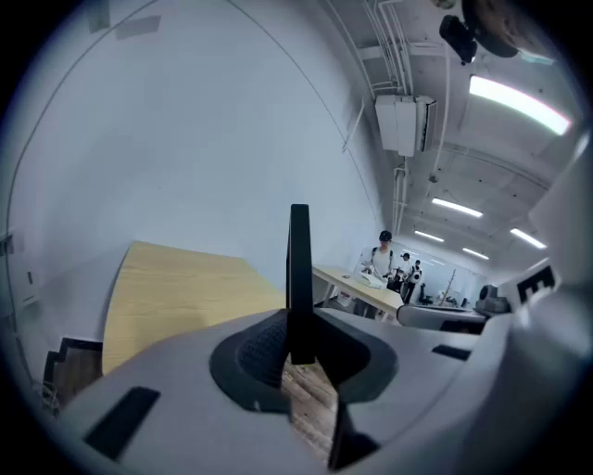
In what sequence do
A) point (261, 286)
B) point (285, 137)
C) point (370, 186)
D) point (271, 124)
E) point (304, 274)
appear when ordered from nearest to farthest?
1. point (304, 274)
2. point (261, 286)
3. point (271, 124)
4. point (285, 137)
5. point (370, 186)

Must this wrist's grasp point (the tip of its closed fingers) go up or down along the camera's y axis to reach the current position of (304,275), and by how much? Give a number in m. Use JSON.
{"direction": "up", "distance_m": 0.026}

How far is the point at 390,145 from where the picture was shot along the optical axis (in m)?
1.667

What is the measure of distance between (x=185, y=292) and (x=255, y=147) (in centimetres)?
76.5

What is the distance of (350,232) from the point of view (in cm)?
212.0

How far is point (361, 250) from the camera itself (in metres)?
3.062

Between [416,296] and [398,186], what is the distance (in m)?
3.979

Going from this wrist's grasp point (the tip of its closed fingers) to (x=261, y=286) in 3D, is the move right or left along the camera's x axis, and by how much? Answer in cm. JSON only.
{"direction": "left", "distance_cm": 16.5}

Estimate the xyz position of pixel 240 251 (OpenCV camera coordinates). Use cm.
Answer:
(-35.0, 8.6, 82.0)

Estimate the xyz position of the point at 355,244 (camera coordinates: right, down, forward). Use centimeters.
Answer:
(108.0, 12.3, 250.0)

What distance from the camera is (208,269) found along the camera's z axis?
51.7 cm

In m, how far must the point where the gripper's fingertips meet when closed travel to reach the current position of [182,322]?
0.328

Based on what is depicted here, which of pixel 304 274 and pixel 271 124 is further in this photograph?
pixel 271 124

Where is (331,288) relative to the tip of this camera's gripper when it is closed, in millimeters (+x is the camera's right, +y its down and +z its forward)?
(526, 757, 2000)

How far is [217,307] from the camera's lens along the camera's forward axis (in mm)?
342

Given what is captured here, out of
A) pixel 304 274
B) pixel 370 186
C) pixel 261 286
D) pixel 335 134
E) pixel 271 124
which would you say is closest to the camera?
pixel 304 274

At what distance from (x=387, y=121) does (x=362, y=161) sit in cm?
66.0

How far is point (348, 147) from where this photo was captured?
1.402m

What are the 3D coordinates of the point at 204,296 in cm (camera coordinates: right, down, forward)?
(-28.0, 17.7, 35.8)

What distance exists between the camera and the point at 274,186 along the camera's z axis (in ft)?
2.849

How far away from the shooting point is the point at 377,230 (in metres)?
3.857

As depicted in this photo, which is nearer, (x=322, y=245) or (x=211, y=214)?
(x=211, y=214)

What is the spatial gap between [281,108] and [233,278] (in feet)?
3.351

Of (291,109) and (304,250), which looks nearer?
(304,250)

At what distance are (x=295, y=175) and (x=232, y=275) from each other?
0.779m

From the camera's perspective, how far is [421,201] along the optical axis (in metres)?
3.728

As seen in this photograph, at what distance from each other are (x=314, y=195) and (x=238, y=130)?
2.563 feet
